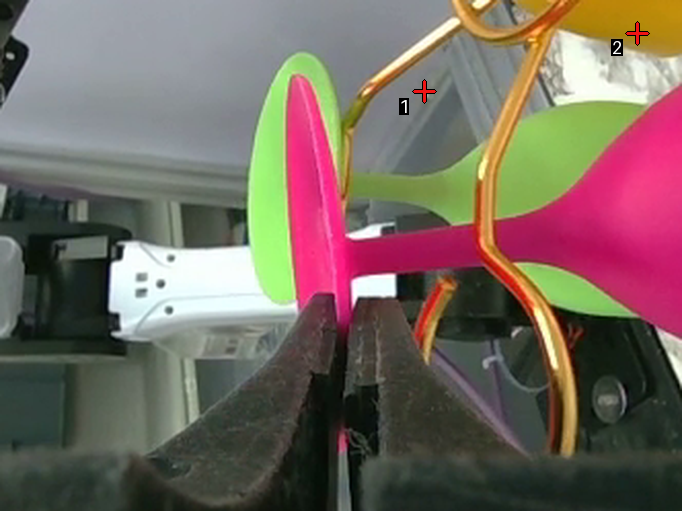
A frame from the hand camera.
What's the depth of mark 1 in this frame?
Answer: 789 millimetres.
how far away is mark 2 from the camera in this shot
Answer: 309 millimetres.
